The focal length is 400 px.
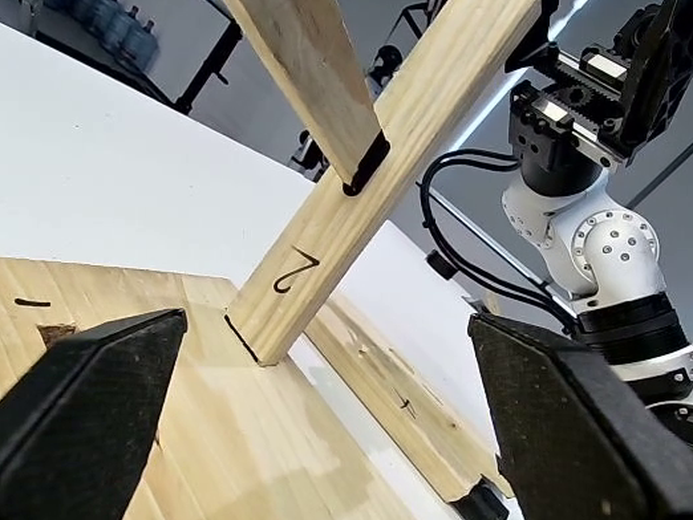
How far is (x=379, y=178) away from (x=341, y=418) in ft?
0.523

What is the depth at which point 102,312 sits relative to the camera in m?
0.156

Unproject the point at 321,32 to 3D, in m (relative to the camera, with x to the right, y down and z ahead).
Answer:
(-0.008, -0.075, 0.139)

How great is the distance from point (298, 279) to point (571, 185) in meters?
0.221

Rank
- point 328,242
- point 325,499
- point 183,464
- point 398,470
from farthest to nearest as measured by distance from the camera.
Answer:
point 398,470
point 328,242
point 325,499
point 183,464

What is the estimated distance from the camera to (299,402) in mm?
201

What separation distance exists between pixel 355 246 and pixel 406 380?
17.9 centimetres

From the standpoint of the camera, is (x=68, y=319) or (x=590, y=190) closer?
(x=68, y=319)

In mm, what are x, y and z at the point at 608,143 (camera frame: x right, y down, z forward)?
(157, -69, 253)

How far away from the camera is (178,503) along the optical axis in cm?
11.7

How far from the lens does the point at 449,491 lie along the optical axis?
0.260m

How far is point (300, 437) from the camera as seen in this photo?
0.182m

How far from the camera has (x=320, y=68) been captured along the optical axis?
0.146m

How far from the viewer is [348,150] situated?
178mm

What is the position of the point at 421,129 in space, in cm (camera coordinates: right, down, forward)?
(3.5, -6.1, 19.6)

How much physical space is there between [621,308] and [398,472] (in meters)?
0.201

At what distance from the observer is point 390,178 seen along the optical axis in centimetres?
19.7

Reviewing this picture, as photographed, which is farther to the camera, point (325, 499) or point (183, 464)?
point (325, 499)

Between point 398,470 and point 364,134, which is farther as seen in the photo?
point 398,470

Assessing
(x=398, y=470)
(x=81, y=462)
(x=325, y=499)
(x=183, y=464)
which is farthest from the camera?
(x=398, y=470)

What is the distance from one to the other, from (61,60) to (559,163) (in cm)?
49.2

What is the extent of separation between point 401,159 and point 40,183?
21.5cm

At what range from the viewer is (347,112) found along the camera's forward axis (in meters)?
0.165
